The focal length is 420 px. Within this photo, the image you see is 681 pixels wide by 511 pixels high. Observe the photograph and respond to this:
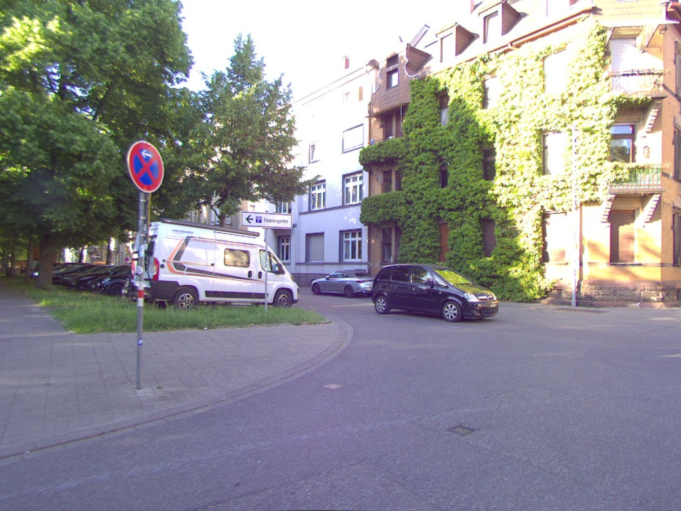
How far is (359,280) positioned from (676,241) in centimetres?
1441

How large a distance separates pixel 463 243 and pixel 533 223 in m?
3.31

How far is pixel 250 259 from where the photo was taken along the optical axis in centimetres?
1341

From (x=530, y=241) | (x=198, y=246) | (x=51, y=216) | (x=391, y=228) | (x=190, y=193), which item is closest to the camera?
(x=198, y=246)

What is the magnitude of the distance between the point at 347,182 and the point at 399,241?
6853mm

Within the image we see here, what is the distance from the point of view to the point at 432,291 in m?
12.4

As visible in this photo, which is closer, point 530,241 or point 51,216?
point 51,216

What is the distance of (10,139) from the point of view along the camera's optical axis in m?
12.9

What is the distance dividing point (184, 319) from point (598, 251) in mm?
16067

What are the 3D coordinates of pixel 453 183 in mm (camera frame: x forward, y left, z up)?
(21390, -5674, 3472)

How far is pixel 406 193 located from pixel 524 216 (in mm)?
6545

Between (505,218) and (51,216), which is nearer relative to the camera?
(51,216)

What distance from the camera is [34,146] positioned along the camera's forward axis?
1311 cm

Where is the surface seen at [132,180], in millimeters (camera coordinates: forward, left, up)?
(4949, 2508, 867)

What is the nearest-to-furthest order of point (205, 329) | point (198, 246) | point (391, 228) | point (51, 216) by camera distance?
1. point (205, 329)
2. point (198, 246)
3. point (51, 216)
4. point (391, 228)

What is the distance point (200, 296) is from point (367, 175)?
1648 centimetres

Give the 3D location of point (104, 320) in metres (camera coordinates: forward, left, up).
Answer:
(8.71, 5.03, -1.33)

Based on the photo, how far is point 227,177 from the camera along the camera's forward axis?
1895 cm

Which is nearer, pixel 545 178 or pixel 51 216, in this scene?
pixel 51 216

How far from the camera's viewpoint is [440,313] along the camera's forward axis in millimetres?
12046

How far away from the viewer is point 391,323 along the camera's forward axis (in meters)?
11.0

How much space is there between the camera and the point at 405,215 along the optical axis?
77.1ft

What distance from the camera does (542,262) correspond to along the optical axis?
18.6m
